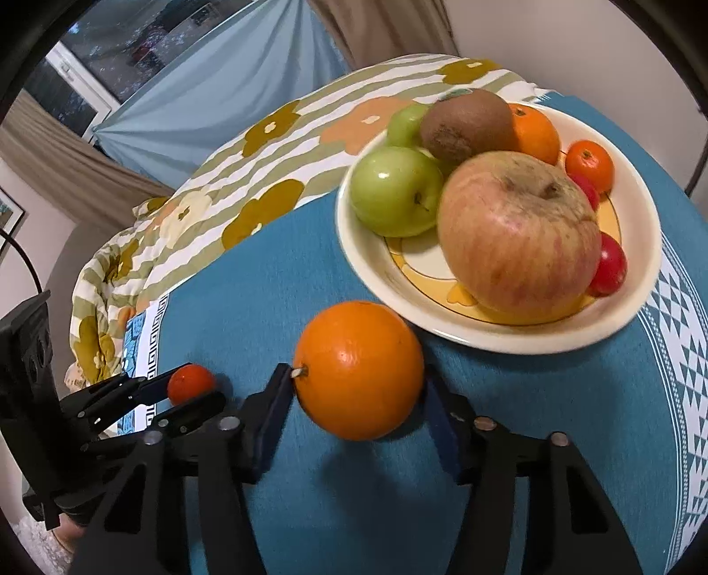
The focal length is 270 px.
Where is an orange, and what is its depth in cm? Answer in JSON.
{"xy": [359, 358], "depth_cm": 9.6}
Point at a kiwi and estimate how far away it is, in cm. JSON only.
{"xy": [465, 126], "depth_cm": 9.3}
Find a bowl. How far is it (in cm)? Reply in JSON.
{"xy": [409, 274], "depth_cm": 14.9}
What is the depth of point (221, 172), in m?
0.847
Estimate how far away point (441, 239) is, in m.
0.101
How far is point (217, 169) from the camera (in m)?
0.871
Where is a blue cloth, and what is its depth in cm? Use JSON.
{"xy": [182, 104], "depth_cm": 87.6}
